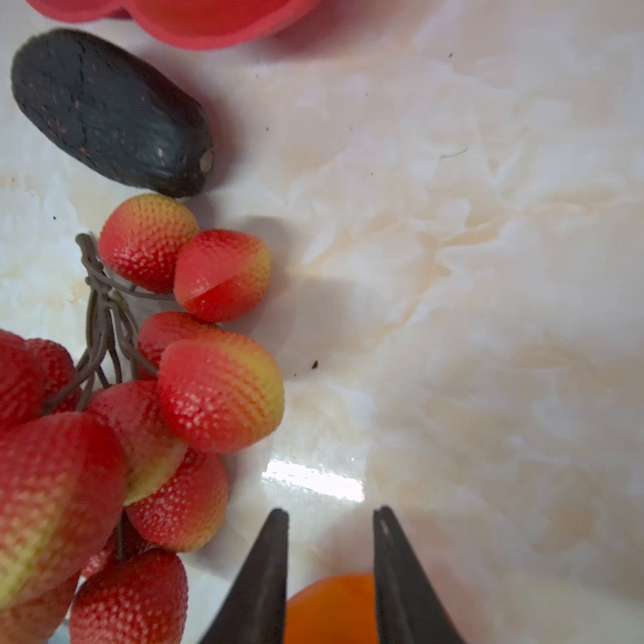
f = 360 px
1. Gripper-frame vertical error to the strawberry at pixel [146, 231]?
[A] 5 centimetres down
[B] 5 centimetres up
[B] 5 centimetres up
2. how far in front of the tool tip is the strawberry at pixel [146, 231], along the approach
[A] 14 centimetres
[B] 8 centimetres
[B] 8 centimetres
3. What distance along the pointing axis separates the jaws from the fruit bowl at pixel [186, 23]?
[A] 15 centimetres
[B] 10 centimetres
[B] 10 centimetres
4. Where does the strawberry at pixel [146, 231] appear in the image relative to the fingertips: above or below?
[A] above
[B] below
[A] above
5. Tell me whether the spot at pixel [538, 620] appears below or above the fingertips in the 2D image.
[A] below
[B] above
[A] below
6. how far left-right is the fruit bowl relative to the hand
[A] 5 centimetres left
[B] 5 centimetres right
[A] 5 centimetres left
